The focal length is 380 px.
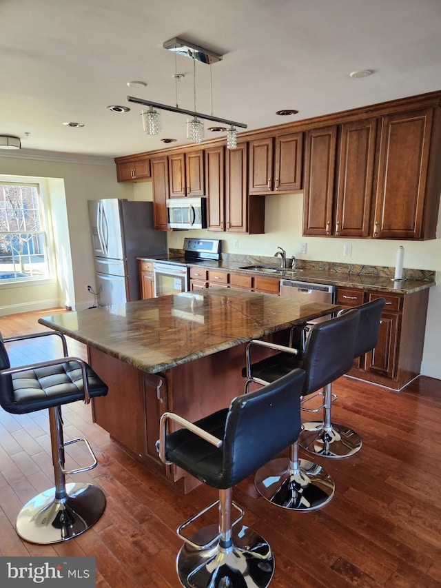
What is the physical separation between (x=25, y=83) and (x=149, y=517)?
2801mm

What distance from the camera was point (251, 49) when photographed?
208cm

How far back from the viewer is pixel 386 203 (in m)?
3.25

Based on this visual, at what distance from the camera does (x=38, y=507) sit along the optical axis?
6.42 feet

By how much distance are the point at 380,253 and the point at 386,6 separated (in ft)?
7.77

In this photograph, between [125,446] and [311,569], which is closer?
[311,569]

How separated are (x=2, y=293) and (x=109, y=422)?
180 inches

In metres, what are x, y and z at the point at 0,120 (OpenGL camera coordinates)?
(-2.08, 1.64, -3.61)

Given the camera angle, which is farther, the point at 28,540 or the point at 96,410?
the point at 96,410

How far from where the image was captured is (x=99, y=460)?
7.79ft

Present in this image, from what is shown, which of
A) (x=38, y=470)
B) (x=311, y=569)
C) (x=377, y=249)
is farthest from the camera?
(x=377, y=249)

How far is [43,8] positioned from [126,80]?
3.01ft

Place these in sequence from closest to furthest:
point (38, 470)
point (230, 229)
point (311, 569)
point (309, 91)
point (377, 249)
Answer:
point (311, 569), point (38, 470), point (309, 91), point (377, 249), point (230, 229)

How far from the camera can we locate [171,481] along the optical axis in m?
2.09

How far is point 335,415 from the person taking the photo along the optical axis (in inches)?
115

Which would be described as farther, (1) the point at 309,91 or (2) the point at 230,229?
(2) the point at 230,229

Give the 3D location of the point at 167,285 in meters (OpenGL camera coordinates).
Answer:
(-0.74, 0.12, -5.25)

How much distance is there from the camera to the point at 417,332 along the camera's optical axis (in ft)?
11.2

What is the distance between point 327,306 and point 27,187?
5496 millimetres

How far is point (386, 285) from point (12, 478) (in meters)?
3.02

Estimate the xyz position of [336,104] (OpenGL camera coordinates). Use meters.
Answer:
(0.95, 1.55, -3.12)

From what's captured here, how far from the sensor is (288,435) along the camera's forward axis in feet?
4.63

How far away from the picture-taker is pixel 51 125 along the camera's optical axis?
3787 millimetres
